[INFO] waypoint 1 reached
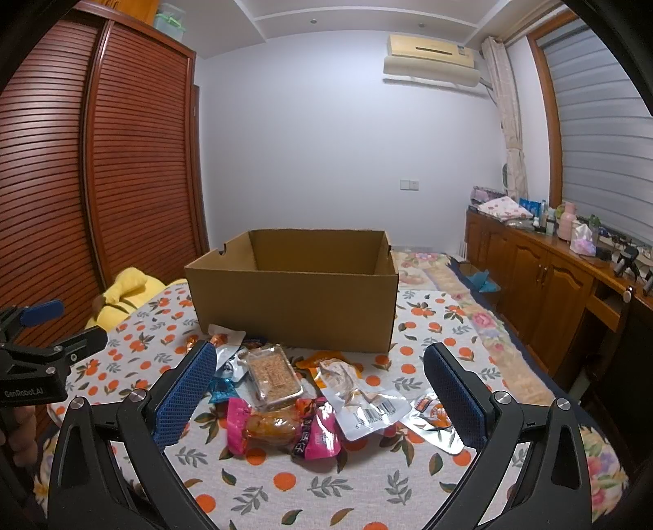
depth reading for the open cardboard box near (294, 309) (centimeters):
33
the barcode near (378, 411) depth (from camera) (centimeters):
20
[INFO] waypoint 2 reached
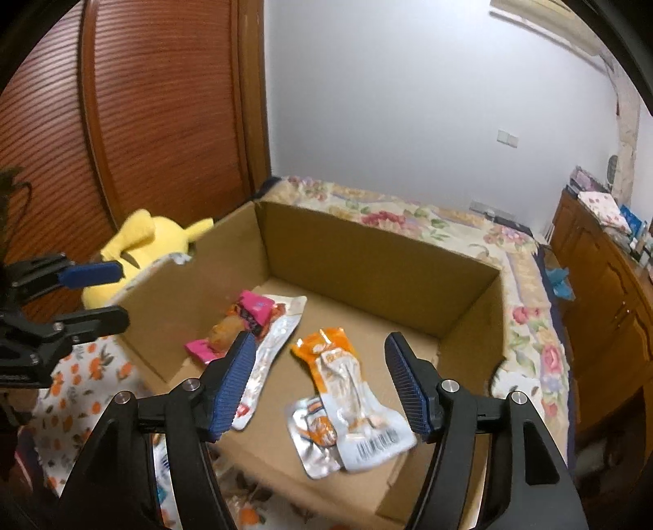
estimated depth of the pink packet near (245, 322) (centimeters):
28
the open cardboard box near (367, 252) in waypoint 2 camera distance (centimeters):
27
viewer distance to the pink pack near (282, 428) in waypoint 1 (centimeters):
20
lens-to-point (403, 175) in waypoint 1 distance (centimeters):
200
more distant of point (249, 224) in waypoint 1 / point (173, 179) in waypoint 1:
point (249, 224) in waypoint 1
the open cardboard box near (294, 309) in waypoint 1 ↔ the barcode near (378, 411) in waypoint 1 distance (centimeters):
17
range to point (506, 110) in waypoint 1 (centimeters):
131
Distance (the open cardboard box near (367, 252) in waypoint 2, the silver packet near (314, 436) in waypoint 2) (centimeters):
20
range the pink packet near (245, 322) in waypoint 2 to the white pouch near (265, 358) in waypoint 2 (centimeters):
5
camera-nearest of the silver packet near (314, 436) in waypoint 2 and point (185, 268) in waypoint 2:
silver packet near (314, 436) in waypoint 2
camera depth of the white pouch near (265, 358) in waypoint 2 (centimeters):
26
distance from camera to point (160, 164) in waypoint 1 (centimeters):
96
